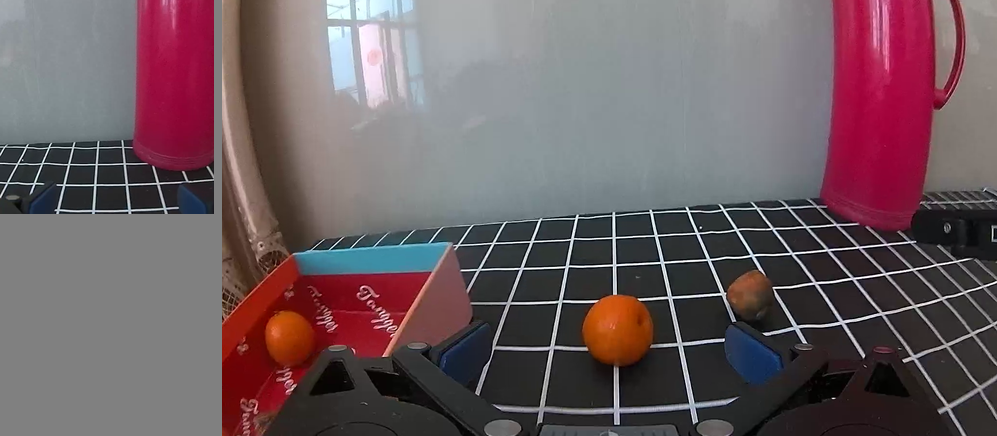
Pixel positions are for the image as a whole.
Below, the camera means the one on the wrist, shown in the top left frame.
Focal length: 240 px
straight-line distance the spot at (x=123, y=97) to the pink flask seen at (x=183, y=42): 15.8 centimeters
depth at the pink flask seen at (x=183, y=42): 27.3 centimeters
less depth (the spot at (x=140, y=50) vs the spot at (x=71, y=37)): The spot at (x=140, y=50)
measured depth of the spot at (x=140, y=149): 34.6 centimeters
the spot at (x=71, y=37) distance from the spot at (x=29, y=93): 11.7 centimeters
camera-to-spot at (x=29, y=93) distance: 40.0 centimeters
